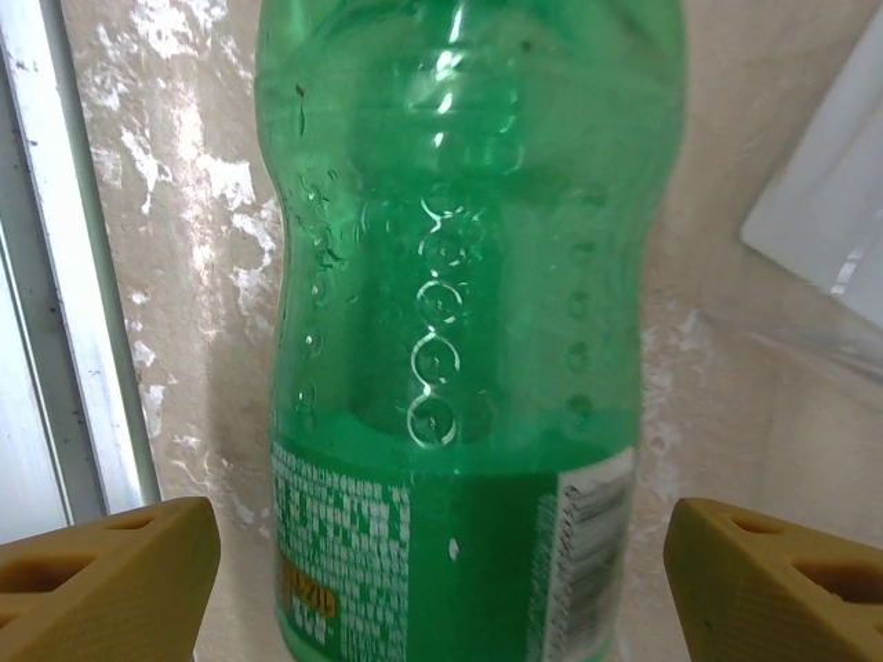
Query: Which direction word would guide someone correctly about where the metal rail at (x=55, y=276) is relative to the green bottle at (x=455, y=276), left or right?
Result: left
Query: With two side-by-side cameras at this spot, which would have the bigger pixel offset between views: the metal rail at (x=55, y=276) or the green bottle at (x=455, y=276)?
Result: the green bottle
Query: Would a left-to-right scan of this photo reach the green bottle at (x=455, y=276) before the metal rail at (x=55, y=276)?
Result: no
